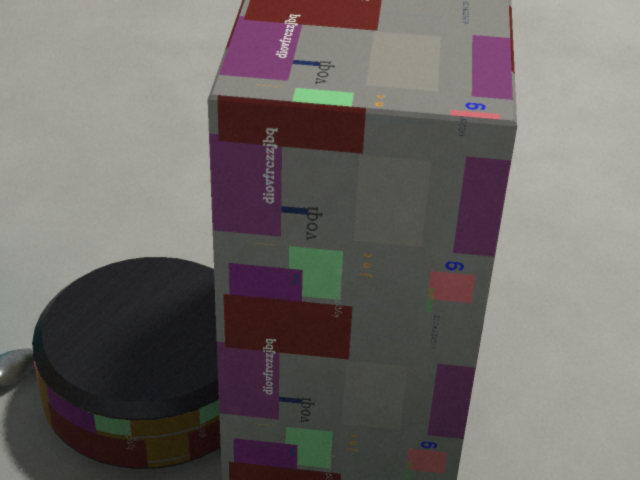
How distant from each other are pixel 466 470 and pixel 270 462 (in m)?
0.135

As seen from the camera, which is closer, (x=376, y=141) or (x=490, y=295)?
(x=376, y=141)

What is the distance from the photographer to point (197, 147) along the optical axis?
1.850 ft

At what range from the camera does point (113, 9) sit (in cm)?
67.2

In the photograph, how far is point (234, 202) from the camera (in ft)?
0.795

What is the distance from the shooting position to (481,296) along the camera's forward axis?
251mm

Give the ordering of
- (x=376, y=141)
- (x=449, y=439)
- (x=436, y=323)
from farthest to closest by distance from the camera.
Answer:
1. (x=449, y=439)
2. (x=436, y=323)
3. (x=376, y=141)

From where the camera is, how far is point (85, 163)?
1.806 feet

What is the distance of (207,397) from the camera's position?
0.391 meters

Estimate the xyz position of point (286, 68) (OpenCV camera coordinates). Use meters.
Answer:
(-0.007, -0.036, 0.235)

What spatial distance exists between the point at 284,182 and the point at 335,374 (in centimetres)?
5.8

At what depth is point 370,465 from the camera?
11.51 inches

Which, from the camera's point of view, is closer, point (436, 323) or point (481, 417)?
point (436, 323)

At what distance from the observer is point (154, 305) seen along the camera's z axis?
422 millimetres

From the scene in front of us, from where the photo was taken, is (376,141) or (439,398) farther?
(439,398)

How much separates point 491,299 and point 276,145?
26.9 centimetres

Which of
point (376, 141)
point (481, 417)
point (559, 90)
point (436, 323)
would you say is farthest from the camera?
point (559, 90)

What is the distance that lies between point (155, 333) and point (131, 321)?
0.011 m

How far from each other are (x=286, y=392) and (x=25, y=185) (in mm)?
296

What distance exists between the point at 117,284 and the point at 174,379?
5.6cm

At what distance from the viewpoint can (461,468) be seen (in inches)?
16.19

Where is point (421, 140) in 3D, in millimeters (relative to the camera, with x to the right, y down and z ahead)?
(21, -20, 227)

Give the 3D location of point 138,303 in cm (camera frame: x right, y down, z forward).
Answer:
(-6.8, 2.4, 42.3)
